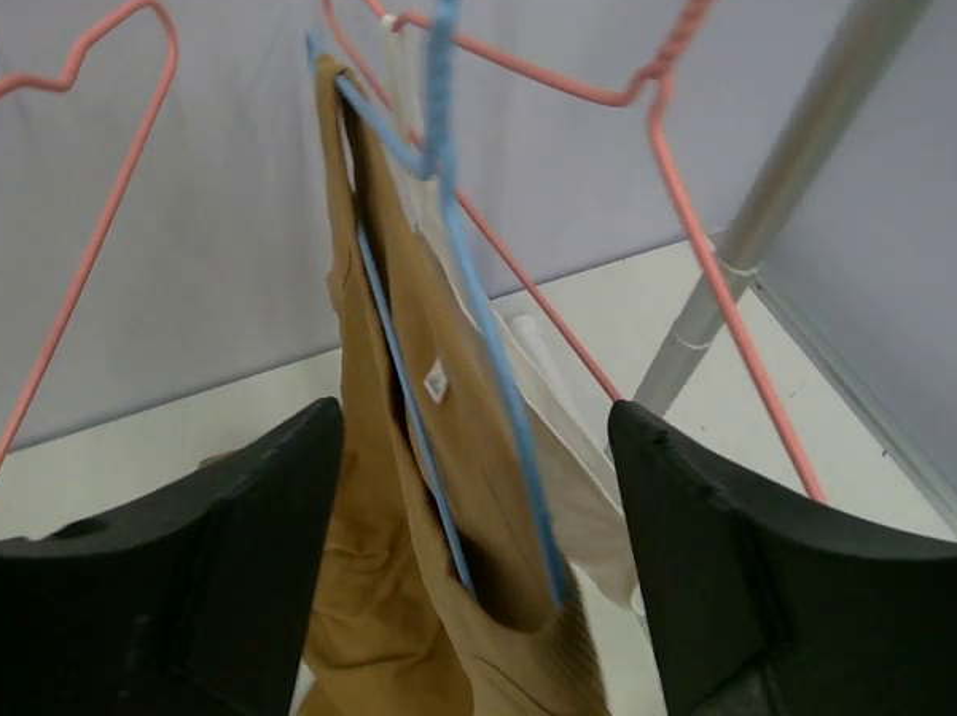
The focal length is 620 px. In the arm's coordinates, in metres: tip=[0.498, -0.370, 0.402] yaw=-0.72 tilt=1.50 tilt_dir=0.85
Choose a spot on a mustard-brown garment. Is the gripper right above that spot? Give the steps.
Mustard-brown garment: at (524, 648)
Where the gripper would land: (452, 547)
Error right in the image ≈ 0.016 m
Error up in the image ≈ -0.041 m
Image right, in the arm's axes = (cos(yaw), sin(yaw)) = (cos(-0.72), sin(-0.72)) = (0.752, -0.659)
Image up, in the arm's axes = (-sin(yaw), cos(yaw)) = (0.659, 0.752)
Move = error right × image right + error up × image up = 0.016 × (0.752, -0.659) + (-0.041) × (0.659, 0.752) = (-0.015, -0.041) m
New position = tip + move = (0.498, -0.370) + (-0.015, -0.041) = (0.483, -0.411) m
Length of the move = √((-0.015)² + (-0.041)²) = 0.044 m
Lined up (within 0.02 m)? 0.044 ≥ 0.02, so no
